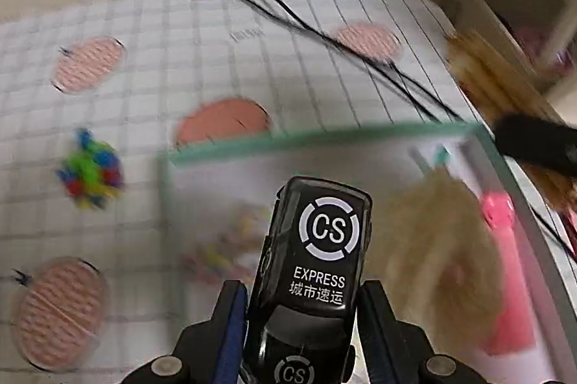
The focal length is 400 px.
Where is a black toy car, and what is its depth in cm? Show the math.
Pixel: (317, 264)
Edges: (254, 285), (356, 298)
Apparent size = √((356 − 254)² + (298 − 285)²) = 103 px
Actual size ≈ 2.8 cm
Distance from the camera = focal length × actual size / apparent size = 400 × 2.8 / 103 = 10.9 cm
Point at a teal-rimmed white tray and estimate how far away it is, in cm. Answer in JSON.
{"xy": [301, 142], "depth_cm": 25.3}
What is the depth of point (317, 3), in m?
0.38
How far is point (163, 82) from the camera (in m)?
0.29
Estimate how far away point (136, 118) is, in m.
0.27
